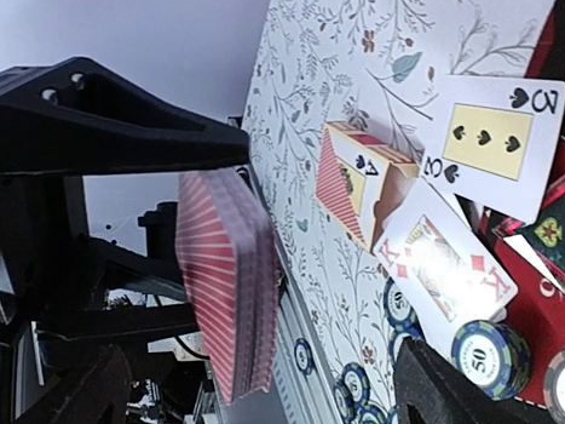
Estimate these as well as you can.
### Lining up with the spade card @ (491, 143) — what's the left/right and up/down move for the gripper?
11.4 cm right, 1.7 cm up

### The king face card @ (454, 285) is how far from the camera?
about 19.7 cm

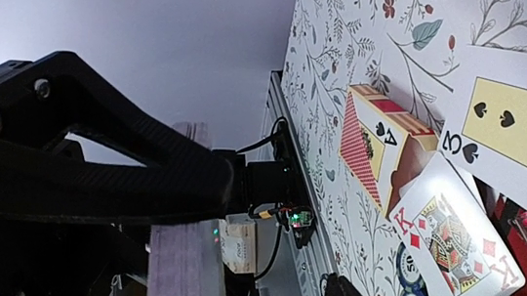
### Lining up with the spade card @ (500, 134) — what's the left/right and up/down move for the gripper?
11.3 cm right, 3.0 cm up

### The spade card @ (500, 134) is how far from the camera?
about 12.4 cm

